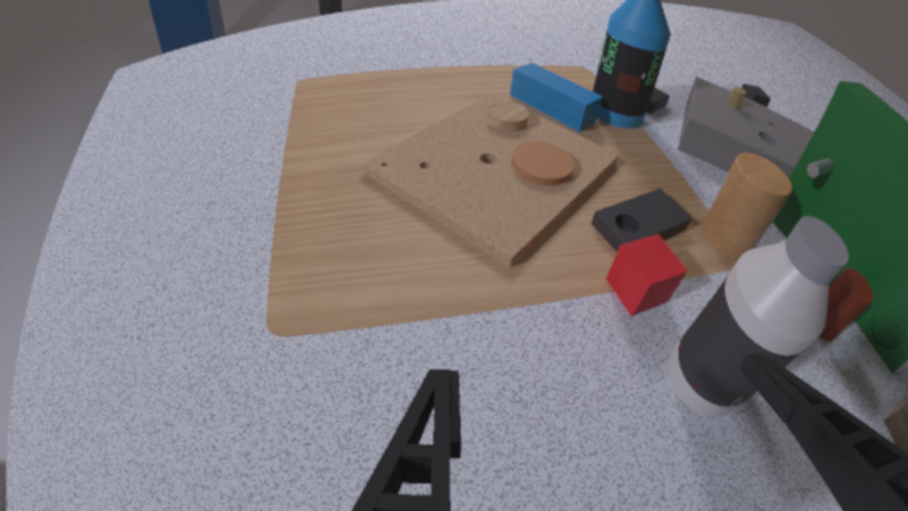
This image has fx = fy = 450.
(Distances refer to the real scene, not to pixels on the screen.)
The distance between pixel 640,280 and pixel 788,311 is 10.2 centimetres.
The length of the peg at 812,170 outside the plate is 3.3 centimetres.
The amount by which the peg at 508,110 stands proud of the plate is 1.1 centimetres.
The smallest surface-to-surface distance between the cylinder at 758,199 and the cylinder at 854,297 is 6.9 centimetres.
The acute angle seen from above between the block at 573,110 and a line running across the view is 46 deg.
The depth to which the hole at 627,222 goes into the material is 0.7 centimetres.
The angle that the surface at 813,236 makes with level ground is 0 deg.
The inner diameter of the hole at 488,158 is 1.4 centimetres.
